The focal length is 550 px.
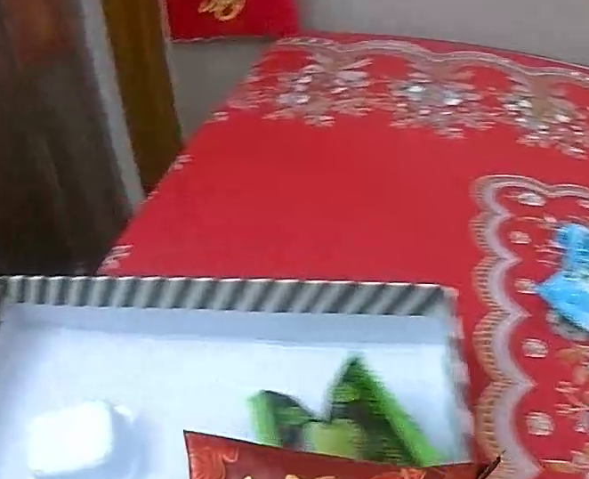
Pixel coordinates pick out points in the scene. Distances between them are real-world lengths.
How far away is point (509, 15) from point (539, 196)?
13.19 inches

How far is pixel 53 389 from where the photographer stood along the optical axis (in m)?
0.236

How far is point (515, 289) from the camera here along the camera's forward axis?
277mm

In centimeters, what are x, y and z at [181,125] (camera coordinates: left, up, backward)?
(15.9, 16.4, -75.6)

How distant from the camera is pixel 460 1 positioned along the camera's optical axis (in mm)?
575

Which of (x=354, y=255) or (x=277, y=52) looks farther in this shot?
(x=277, y=52)

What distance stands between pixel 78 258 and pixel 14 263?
0.385 feet

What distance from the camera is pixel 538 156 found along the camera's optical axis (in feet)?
1.278

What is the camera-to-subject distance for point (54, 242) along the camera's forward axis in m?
0.574

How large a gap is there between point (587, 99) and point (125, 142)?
21.01 inches

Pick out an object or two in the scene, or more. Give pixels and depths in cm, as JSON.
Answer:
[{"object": "small white cup", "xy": [77, 445], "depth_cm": 19.4}, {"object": "green packet", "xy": [367, 414], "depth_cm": 18.4}]

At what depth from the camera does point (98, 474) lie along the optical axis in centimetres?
18.9

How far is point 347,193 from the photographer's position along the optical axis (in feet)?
1.153

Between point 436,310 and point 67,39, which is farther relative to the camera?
point 67,39

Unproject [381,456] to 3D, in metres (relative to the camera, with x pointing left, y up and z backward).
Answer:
(-0.030, -0.073, -0.175)

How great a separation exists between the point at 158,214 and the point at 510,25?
18.52 inches

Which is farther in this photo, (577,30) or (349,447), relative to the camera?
(577,30)

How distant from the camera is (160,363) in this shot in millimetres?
244
